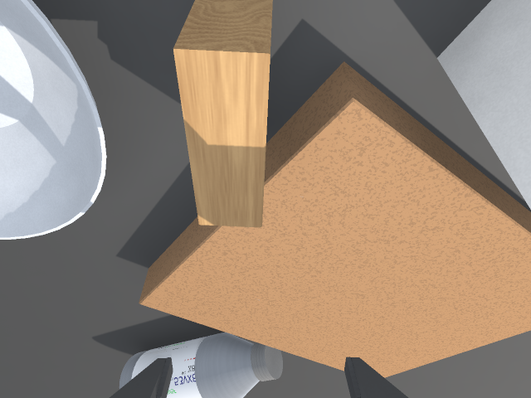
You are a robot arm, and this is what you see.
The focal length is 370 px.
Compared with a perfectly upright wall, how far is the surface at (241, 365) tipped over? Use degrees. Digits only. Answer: 21
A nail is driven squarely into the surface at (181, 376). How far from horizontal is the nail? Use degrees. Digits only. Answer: 22
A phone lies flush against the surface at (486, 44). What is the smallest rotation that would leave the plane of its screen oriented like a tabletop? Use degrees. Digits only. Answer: 90
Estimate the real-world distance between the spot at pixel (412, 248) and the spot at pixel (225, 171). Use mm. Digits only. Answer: 120
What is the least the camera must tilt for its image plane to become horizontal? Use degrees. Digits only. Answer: 46
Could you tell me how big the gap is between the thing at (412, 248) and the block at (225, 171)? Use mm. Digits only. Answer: 4
